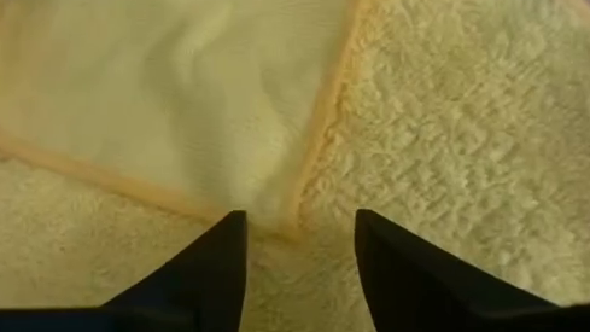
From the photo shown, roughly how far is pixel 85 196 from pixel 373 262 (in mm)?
96

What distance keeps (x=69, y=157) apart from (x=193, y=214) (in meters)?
0.05

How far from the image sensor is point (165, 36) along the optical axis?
142 mm

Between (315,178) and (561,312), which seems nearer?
(561,312)

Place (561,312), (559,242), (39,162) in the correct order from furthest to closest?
(39,162) → (559,242) → (561,312)

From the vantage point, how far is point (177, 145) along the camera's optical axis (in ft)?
0.42

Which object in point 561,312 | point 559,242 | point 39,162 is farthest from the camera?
point 39,162

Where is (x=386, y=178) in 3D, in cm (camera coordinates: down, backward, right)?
(0.4, -12.2, 2.8)

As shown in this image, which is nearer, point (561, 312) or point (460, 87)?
point (561, 312)

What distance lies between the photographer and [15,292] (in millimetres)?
121

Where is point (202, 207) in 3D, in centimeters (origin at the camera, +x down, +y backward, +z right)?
(1.3, -12.2, -2.9)

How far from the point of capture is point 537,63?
0.13 metres

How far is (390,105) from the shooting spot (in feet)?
0.42

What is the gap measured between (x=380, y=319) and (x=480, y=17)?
0.340 feet

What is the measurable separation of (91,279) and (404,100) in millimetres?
115

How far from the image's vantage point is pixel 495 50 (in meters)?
0.13

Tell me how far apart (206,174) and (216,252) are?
5.1cm

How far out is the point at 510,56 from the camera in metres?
0.13

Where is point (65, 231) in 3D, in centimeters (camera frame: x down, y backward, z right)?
(2.2, -12.5, -7.6)

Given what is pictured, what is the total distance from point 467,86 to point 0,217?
16.3cm

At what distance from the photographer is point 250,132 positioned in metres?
0.13

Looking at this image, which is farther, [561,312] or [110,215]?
[110,215]

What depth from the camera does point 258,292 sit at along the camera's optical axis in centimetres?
11.5
